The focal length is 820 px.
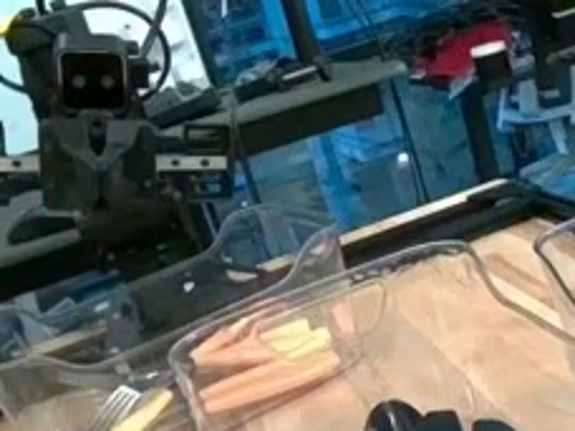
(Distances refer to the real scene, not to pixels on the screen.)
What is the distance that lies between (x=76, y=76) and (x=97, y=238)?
0.17m

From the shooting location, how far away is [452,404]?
0.49m

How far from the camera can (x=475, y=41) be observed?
261.9 centimetres

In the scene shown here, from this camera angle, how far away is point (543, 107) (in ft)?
11.78

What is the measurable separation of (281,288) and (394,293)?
0.10 m

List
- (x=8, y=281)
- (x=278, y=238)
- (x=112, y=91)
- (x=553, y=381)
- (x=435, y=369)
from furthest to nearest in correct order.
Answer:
(x=8, y=281) → (x=278, y=238) → (x=112, y=91) → (x=435, y=369) → (x=553, y=381)

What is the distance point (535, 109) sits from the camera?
3.61 meters

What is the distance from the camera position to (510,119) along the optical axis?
3698 millimetres

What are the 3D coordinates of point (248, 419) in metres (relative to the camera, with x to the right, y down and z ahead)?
(-0.026, 0.141, 0.562)

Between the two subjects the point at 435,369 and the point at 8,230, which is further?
the point at 8,230

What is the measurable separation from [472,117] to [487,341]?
2212 mm

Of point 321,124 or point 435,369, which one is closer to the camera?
point 435,369

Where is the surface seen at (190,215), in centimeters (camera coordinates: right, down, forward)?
(-8.2, 0.2, 73.9)

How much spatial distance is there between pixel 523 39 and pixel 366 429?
7.534 feet

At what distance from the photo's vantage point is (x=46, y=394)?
0.57m

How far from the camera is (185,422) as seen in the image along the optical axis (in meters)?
0.57

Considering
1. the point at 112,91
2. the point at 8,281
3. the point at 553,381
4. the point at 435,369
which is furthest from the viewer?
the point at 8,281

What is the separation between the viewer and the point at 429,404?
49.8cm

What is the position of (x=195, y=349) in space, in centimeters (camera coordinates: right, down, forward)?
(-6.9, 10.5, 64.5)

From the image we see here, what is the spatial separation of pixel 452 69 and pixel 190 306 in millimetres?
2103

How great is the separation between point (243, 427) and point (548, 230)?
0.32 metres

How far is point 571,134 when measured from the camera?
365.1 cm
